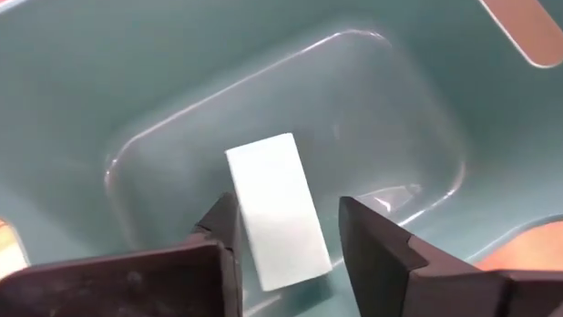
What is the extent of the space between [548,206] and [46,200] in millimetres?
190

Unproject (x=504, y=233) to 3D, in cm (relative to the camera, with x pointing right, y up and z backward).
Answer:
(7.9, -2.7, -10.2)

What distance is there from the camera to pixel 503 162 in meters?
0.132

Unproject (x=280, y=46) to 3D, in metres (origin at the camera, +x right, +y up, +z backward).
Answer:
(-0.001, 0.062, -0.162)

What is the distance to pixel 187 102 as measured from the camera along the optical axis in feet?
0.525

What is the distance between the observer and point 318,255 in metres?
0.110

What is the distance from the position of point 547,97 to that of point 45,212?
0.199m

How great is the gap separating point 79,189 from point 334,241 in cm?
12.4

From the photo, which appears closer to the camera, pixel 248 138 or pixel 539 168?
pixel 539 168

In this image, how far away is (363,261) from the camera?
81mm

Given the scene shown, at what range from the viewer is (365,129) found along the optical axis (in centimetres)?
15.9

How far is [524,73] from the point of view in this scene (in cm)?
11.3

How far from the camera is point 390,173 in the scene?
15.4cm

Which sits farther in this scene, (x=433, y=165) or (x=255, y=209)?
(x=433, y=165)

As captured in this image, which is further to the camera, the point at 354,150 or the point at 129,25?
the point at 354,150

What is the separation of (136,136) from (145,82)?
0.107ft

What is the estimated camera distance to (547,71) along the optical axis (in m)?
0.105

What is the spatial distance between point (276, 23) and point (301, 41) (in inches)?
0.82

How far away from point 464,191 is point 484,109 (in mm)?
42

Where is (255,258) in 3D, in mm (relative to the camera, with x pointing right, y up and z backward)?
(-10, -38, -112)

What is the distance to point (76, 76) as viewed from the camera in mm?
118
